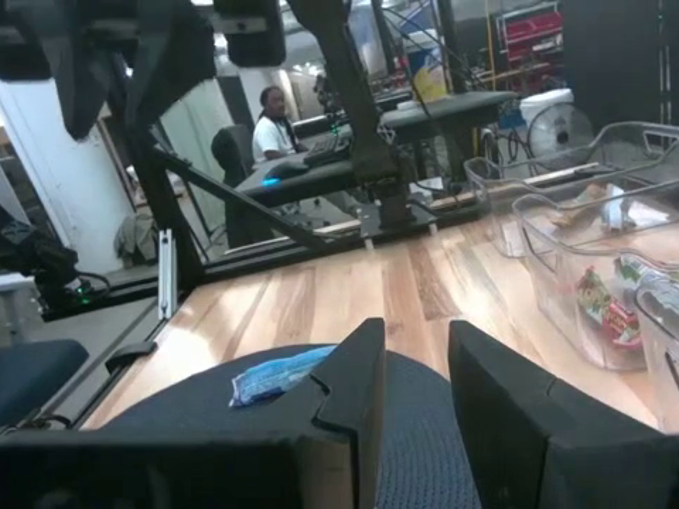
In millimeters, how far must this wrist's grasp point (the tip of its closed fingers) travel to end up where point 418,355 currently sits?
339

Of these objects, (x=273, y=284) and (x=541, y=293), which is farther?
(x=273, y=284)

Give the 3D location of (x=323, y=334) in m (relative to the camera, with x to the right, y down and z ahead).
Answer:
(-0.017, 0.091, 0.526)

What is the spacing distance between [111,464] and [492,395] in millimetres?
57

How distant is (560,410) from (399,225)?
694 millimetres

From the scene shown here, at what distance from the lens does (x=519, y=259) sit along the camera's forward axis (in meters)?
0.562

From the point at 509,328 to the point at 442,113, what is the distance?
1.009 meters

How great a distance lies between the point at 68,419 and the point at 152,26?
0.424 m

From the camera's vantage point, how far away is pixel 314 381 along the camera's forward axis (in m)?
0.074

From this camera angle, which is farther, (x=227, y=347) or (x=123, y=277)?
(x=123, y=277)

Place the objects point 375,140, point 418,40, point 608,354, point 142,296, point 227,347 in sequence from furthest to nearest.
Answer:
point 418,40, point 142,296, point 375,140, point 227,347, point 608,354

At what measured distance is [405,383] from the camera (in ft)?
1.286

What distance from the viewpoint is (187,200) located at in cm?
77.9

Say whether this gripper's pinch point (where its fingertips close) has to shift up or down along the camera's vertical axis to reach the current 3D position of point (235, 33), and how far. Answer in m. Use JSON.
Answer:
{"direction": "up", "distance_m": 0.157}

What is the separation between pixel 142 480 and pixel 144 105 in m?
0.261

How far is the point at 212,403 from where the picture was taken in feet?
1.474

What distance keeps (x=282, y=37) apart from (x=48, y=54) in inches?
5.11

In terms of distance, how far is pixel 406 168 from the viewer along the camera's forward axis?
0.737 metres

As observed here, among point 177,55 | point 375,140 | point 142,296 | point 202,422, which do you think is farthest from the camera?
point 142,296

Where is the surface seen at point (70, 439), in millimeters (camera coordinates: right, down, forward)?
(-21, 15, 37)

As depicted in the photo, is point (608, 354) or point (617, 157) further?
point (617, 157)

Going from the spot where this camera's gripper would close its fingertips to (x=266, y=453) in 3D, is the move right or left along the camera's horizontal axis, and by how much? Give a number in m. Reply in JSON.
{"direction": "left", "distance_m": 0.024}

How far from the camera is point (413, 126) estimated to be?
4.182 ft

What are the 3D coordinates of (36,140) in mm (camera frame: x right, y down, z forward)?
(-2432, -917, 3863)

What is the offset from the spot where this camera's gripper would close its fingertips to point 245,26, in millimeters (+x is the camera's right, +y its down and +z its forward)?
(-76, -161, 181)

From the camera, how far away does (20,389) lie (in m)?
1.316

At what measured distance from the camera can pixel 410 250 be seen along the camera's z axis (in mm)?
699
